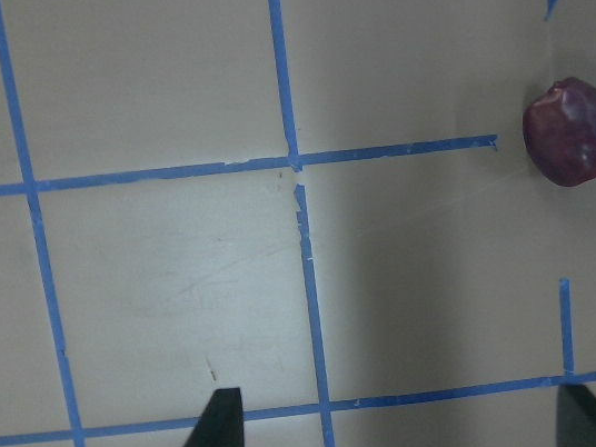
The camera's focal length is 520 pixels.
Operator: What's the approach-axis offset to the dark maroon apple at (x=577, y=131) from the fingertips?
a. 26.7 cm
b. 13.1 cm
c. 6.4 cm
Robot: a
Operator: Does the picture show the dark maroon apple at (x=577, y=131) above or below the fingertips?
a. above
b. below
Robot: a
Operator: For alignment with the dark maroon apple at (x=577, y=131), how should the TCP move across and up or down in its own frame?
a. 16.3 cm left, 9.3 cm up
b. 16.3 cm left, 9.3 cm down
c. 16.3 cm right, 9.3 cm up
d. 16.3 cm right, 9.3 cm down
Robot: c
